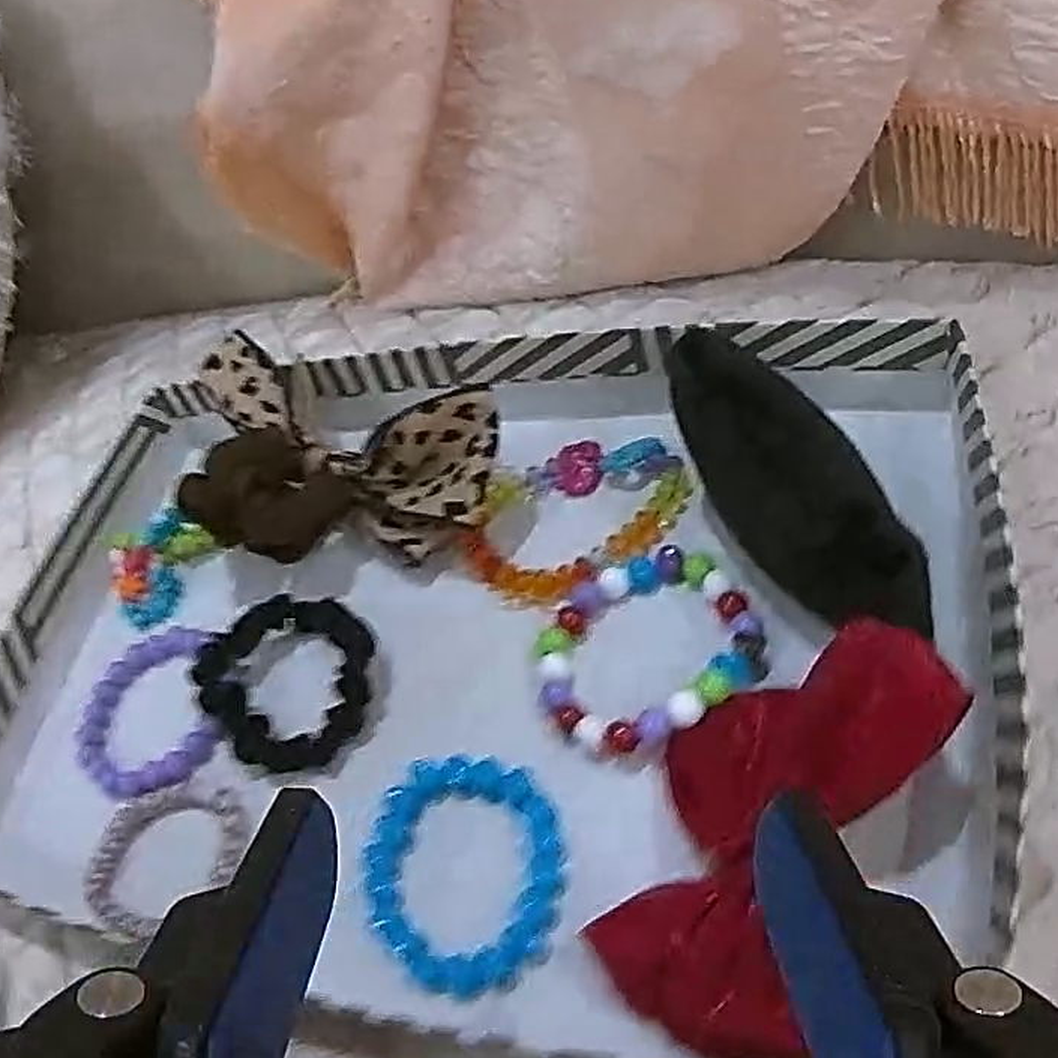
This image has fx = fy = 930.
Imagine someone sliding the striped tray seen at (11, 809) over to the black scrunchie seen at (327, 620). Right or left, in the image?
right
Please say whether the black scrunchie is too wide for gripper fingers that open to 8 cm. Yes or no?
No.
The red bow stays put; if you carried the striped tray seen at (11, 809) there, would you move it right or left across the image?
right
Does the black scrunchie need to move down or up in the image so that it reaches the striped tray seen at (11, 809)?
down
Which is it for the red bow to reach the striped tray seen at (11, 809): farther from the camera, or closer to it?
farther
